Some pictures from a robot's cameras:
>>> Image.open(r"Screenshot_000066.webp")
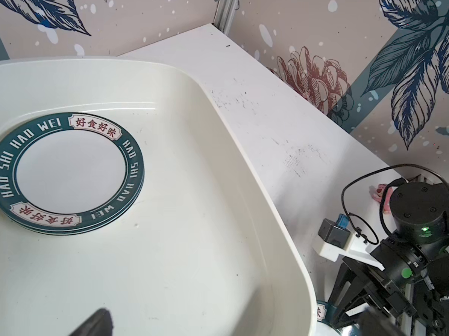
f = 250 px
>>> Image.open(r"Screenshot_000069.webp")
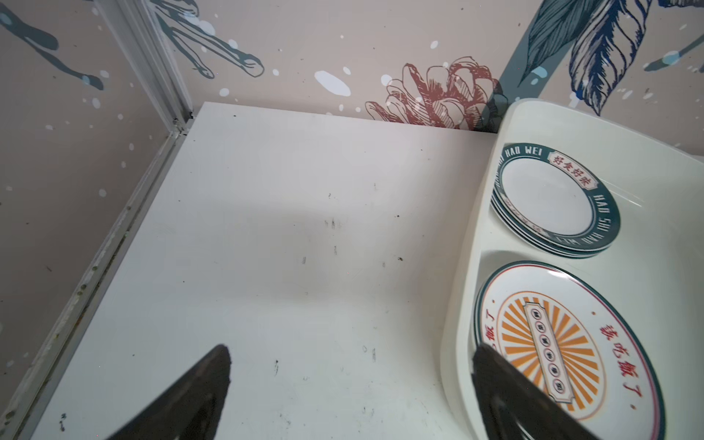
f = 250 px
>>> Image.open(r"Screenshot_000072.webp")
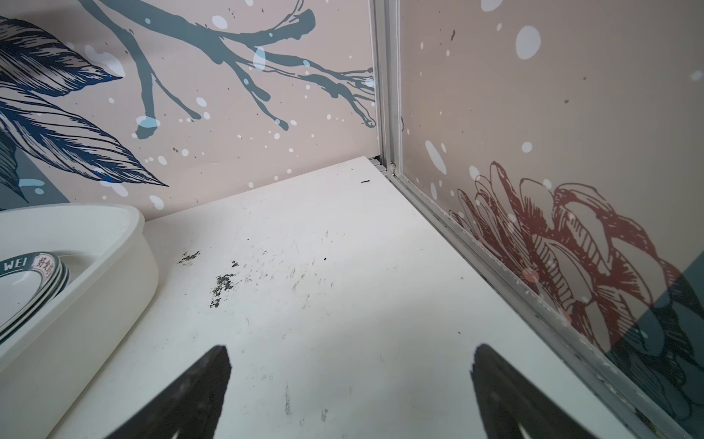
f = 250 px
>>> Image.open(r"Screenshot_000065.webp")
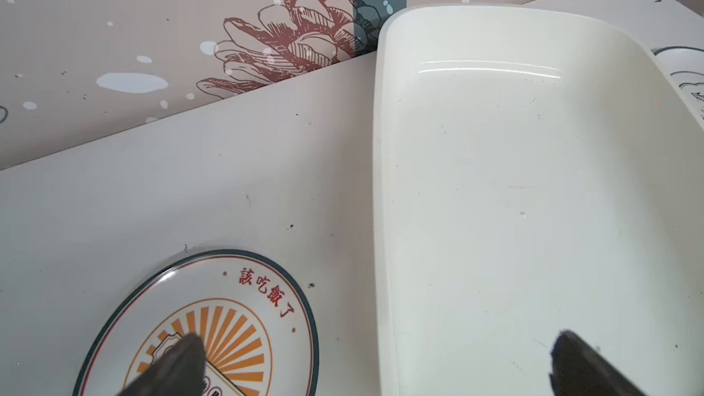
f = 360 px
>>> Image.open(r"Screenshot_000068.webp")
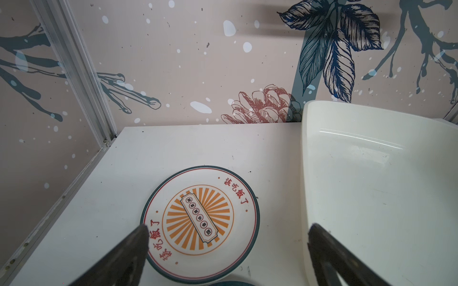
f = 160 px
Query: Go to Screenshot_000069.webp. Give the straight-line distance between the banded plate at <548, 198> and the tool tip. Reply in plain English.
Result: 409 millimeters in a straight line.
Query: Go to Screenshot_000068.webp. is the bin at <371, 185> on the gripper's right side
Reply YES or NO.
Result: YES.
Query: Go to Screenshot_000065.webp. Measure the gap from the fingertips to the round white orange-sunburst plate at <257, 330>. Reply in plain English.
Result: 253 millimeters from the fingertips.
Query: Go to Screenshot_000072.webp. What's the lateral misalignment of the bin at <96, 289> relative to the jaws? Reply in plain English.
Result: I'd say 228 millimeters left.
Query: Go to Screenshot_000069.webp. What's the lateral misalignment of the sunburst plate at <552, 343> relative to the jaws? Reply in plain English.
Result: 223 millimeters right to line up with the sunburst plate at <552, 343>.
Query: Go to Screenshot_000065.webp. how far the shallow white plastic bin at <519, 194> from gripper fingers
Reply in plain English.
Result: Approximately 337 millimeters.
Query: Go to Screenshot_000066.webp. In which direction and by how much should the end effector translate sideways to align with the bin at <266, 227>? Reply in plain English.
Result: Approximately 49 millimeters right.
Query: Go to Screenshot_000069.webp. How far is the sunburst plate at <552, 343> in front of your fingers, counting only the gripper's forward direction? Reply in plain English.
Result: 119 millimeters in the pointing direction.
